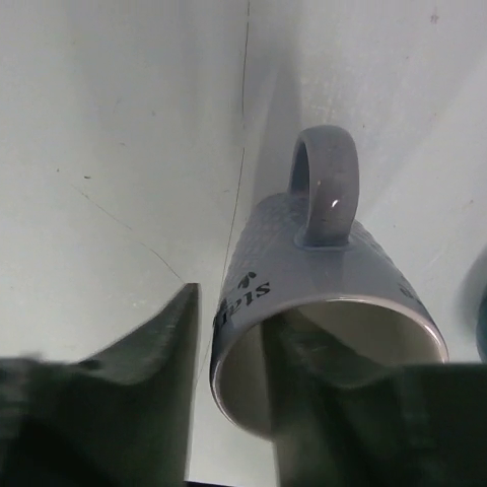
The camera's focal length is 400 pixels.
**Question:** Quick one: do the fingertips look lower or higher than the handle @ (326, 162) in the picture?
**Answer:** lower

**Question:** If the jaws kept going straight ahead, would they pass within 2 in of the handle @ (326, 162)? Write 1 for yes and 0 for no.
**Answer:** 0

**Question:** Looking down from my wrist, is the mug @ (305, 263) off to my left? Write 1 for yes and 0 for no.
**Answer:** 0

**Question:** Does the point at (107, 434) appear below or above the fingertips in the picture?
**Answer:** below

